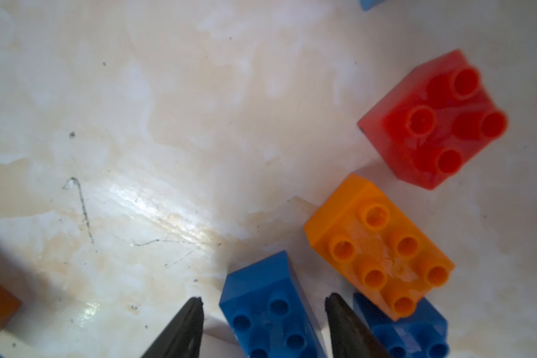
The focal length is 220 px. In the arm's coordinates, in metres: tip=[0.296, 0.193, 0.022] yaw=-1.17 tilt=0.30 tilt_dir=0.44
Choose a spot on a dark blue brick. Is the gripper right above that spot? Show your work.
Dark blue brick: at (274, 319)
Going straight down, the gripper lands at: (266, 310)
Error right in the image: about 0.003 m
Error up in the image: about 0.002 m
Image right, in the arm's axes = (cos(yaw), sin(yaw)) = (cos(-1.17), sin(-1.17)) = (0.390, -0.921)
Image up, in the arm's axes = (-sin(yaw), cos(yaw)) = (0.921, 0.390)
Move = error right * image right + error up * image up = 0.003 * (0.390, -0.921) + 0.002 * (0.921, 0.390) = (0.003, -0.002) m
Target = tip + move = (0.296, 0.193) + (0.003, -0.002) = (0.299, 0.191) m
Length of the move = sqrt(0.003^2 + (-0.002)^2) = 0.004 m
Lined up (within 0.02 m)? 0.004 < 0.02, so yes
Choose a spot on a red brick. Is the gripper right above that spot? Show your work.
Red brick: at (430, 123)
Going straight down, the gripper lands at: (266, 310)
Error right in the image: about 0.054 m
Error up in the image: about 0.073 m
Image right, in the arm's axes = (cos(yaw), sin(yaw)) = (cos(-1.17), sin(-1.17)) = (0.390, -0.921)
Image up, in the arm's axes = (-sin(yaw), cos(yaw)) = (0.921, 0.390)
Move = error right * image right + error up * image up = 0.054 * (0.390, -0.921) + 0.073 * (0.921, 0.390) = (0.088, -0.021) m
Target = tip + move = (0.296, 0.193) + (0.088, -0.021) = (0.384, 0.172) m
Length of the move = sqrt(0.088^2 + (-0.021)^2) = 0.090 m
Lined up (within 0.02 m)? 0.090 >= 0.02, so no
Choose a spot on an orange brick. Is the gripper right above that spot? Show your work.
Orange brick: at (381, 247)
Going straight down, the gripper lands at: (266, 310)
Error right in the image: about 0.043 m
Error up in the image: about 0.031 m
Image right, in the arm's axes = (cos(yaw), sin(yaw)) = (cos(-1.17), sin(-1.17)) = (0.390, -0.921)
Image up, in the arm's axes = (-sin(yaw), cos(yaw)) = (0.921, 0.390)
Move = error right * image right + error up * image up = 0.043 * (0.390, -0.921) + 0.031 * (0.921, 0.390) = (0.045, -0.028) m
Target = tip + move = (0.296, 0.193) + (0.045, -0.028) = (0.341, 0.165) m
Length of the move = sqrt(0.045^2 + (-0.028)^2) = 0.053 m
Lined up (within 0.02 m)? 0.053 >= 0.02, so no
